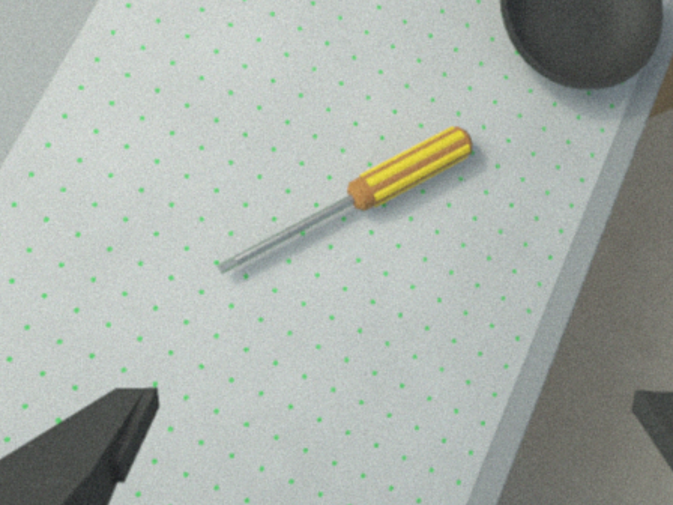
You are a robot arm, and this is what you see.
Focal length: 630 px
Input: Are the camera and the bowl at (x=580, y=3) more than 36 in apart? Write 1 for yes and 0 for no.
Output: 0
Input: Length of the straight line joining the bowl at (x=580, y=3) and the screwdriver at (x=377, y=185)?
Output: 7.1 in.
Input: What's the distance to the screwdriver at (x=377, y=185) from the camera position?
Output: 13.3 in.
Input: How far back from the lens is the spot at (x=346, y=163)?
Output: 14.0 in.
